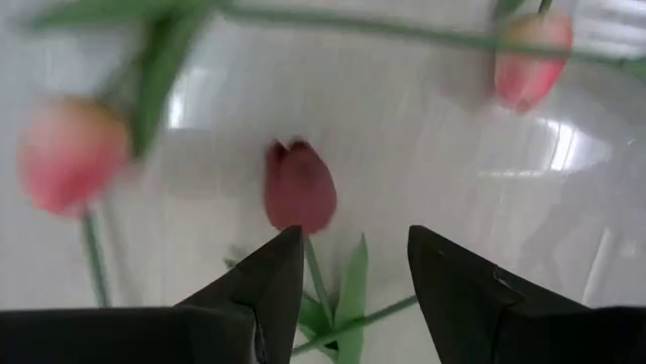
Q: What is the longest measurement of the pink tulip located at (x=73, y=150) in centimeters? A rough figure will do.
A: 4
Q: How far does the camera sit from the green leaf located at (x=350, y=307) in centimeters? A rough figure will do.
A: 20
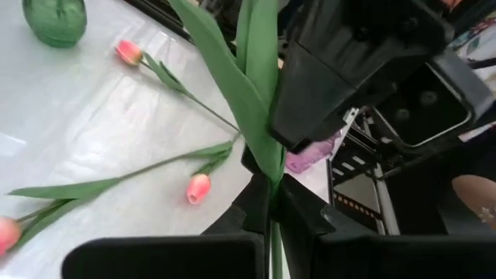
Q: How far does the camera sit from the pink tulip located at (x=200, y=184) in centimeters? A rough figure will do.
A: 37
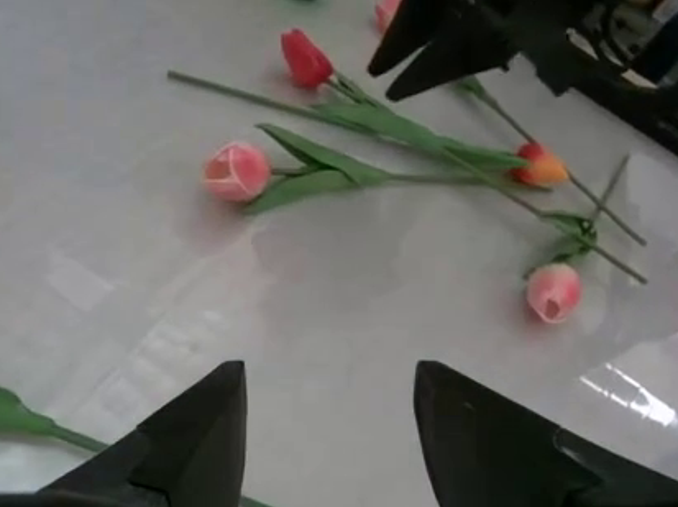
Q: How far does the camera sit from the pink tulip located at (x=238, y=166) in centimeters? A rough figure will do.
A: 28
